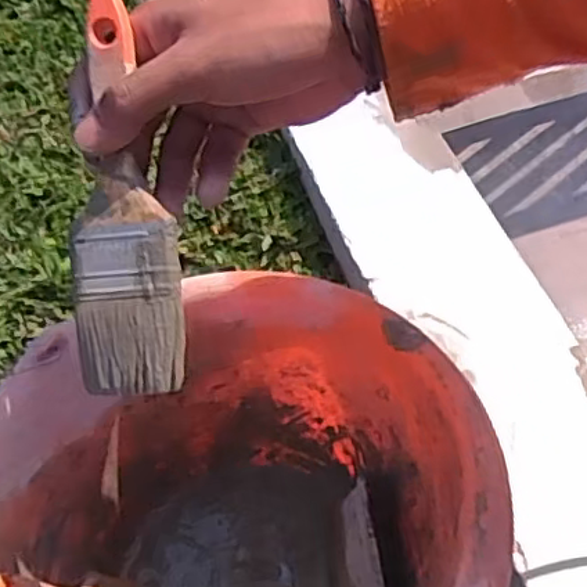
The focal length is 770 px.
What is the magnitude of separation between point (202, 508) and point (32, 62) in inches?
20.94

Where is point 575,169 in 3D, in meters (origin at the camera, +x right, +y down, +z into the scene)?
(0.555, -0.245, 1.531)

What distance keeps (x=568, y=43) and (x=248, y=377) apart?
27.6cm

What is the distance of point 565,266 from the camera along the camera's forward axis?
1.408m

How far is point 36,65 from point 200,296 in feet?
1.633

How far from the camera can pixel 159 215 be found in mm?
337

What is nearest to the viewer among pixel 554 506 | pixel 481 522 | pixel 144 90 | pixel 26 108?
pixel 144 90

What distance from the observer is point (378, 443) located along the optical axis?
19.16 inches

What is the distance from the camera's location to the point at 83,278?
340mm

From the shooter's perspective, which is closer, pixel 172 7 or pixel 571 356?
pixel 172 7

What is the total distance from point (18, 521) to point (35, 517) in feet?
0.048

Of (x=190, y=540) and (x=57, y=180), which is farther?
(x=57, y=180)

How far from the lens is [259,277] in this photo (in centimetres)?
45.4

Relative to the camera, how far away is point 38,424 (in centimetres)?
42.8

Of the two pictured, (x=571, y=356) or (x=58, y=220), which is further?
(x=58, y=220)

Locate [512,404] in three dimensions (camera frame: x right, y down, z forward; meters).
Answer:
(0.154, 0.078, 0.547)

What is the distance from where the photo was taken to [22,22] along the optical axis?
86.7 cm

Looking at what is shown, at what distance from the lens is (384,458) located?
1.618 feet

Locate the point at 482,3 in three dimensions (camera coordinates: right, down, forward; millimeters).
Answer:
(80, -123, 326)

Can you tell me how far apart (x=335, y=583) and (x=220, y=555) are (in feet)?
0.278

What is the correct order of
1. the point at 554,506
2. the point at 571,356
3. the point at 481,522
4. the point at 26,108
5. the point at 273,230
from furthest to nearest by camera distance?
the point at 26,108, the point at 273,230, the point at 571,356, the point at 554,506, the point at 481,522

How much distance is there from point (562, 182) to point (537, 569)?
1187 mm

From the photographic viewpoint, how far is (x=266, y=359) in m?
0.491
